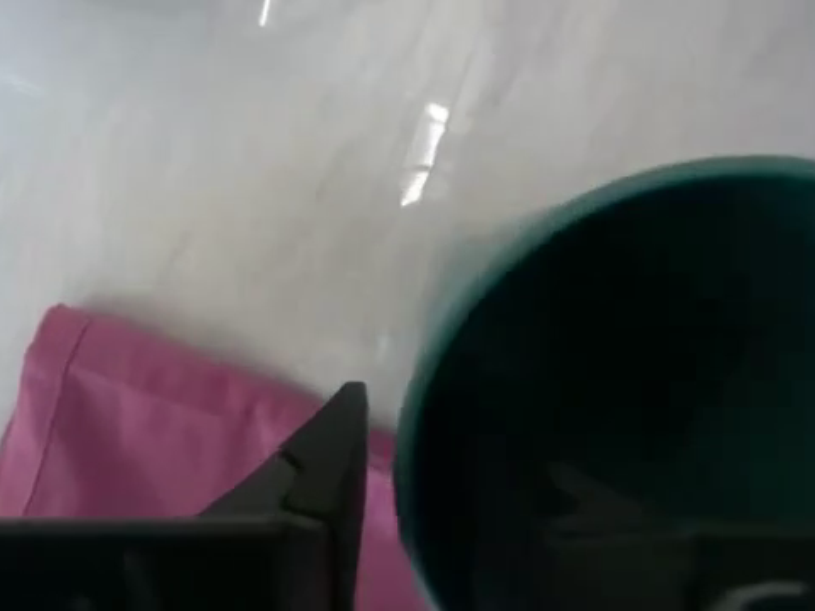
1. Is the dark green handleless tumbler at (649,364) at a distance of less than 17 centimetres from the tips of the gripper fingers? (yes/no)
yes
